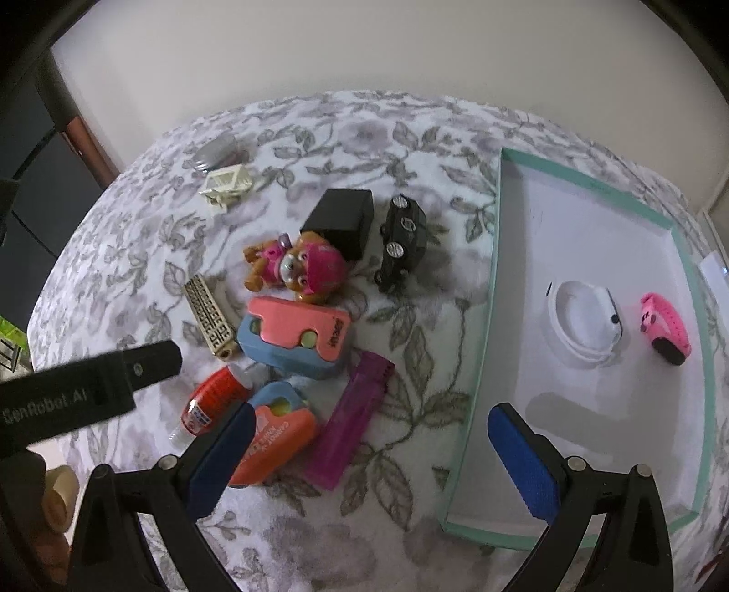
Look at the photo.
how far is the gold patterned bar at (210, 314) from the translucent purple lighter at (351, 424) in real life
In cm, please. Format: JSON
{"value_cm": 12.3}
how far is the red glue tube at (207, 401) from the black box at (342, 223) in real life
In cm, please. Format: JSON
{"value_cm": 14.0}
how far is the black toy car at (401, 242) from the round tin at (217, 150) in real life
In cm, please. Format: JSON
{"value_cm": 29.3}
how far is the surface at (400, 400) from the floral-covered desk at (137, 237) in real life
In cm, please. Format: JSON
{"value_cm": 37.8}
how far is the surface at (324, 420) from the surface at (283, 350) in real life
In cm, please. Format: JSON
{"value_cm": 4.6}
